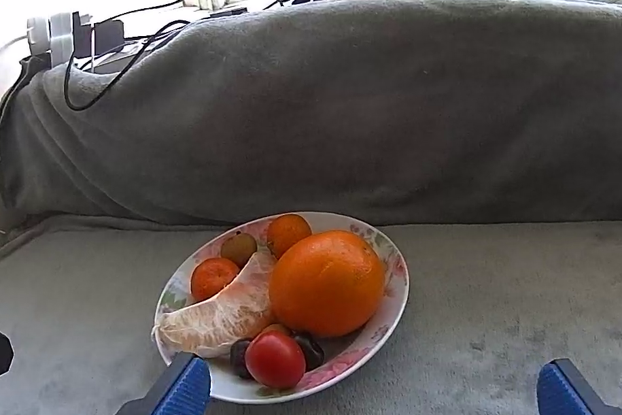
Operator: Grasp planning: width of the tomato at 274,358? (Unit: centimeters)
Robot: About 3.2cm.
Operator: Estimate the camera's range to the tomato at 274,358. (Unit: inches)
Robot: About 8.1in.
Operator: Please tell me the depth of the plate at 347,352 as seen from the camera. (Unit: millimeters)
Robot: About 241mm.
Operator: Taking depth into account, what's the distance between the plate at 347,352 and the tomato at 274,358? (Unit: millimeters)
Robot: About 49mm.
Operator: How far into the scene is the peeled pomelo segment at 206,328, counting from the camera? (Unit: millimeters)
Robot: About 240mm.
